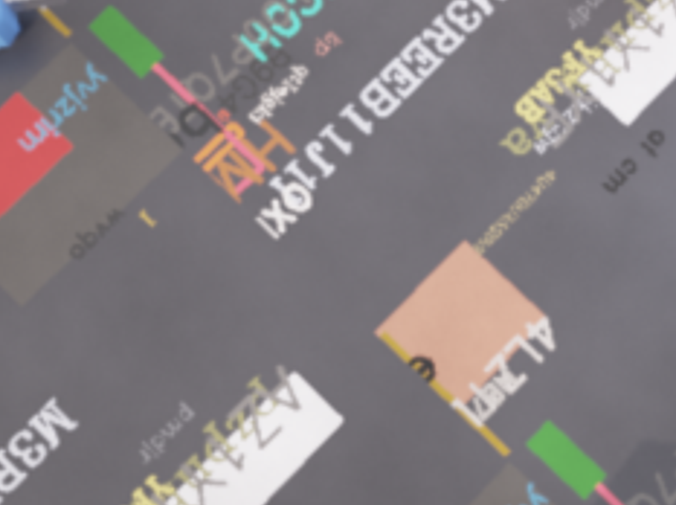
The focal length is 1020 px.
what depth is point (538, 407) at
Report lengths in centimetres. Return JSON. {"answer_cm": 26.0}
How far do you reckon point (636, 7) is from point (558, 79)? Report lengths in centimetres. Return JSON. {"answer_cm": 3.1}
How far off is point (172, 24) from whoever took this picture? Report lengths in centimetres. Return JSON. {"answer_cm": 28.7}
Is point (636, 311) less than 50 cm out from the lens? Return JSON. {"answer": true}
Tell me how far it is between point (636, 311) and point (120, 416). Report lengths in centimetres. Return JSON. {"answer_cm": 13.8}
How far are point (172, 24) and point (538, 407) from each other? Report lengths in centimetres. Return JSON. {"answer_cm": 14.3}
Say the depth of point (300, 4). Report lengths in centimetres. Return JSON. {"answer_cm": 28.6}
